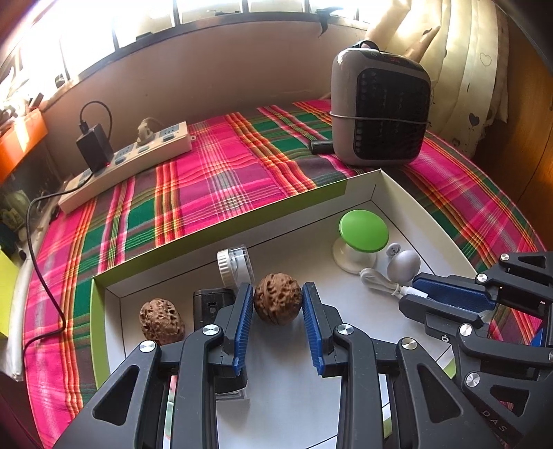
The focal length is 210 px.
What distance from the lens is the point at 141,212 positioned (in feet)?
0.64

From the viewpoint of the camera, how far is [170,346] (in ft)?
0.23

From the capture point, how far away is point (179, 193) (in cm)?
20.7

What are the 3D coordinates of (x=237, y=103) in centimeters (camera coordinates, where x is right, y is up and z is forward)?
(-8.4, 28.7, 39.5)

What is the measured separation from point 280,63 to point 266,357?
1.647 ft

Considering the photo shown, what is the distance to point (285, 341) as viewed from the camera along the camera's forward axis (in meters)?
0.12

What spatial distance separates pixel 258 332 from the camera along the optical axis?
0.392ft

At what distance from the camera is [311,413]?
8.6 centimetres

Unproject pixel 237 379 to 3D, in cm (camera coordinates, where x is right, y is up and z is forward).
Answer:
(-1.9, -7.2, 8.7)

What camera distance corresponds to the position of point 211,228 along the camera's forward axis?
128 mm

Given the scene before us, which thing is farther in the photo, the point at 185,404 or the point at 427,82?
the point at 427,82

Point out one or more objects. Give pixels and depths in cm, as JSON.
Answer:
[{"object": "plaid cloth", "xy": [221, 180], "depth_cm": 21.6}, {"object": "heater", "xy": [380, 107], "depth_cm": 15.8}, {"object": "walnut", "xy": [277, 298], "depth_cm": 10.8}]

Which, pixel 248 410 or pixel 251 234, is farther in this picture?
pixel 251 234

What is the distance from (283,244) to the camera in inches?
6.18

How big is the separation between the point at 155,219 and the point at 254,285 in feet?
0.41

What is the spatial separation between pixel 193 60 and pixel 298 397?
0.52 meters

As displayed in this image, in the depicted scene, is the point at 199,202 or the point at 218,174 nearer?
the point at 199,202

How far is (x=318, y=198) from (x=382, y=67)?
0.14 meters
